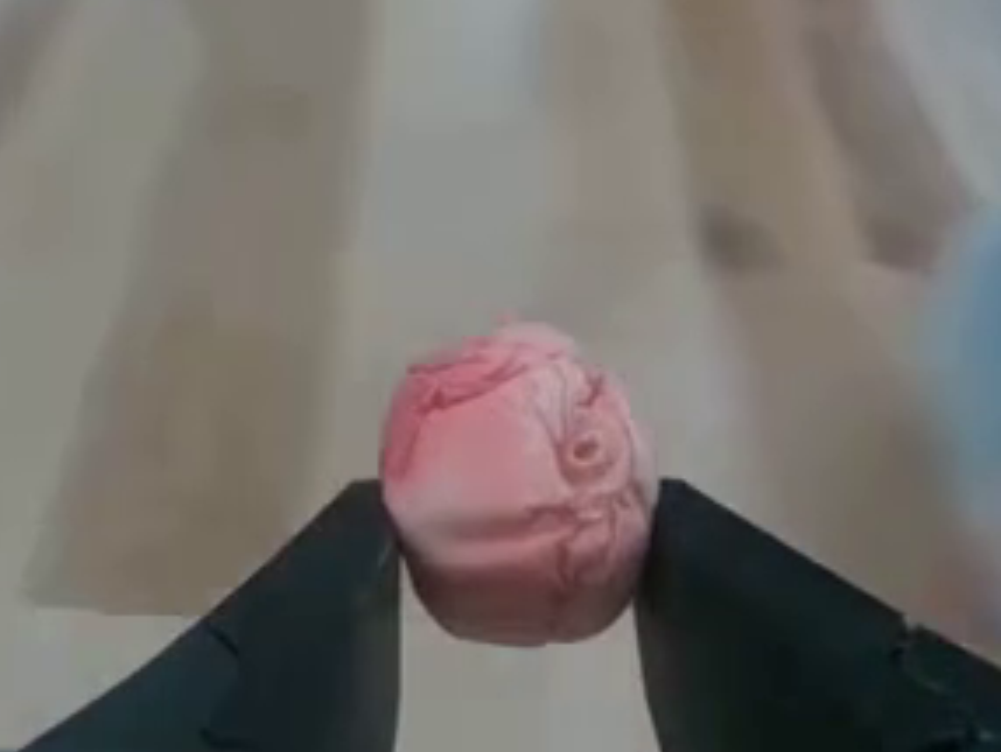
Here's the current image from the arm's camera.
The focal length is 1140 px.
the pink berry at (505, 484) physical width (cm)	2.3
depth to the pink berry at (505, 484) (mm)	93
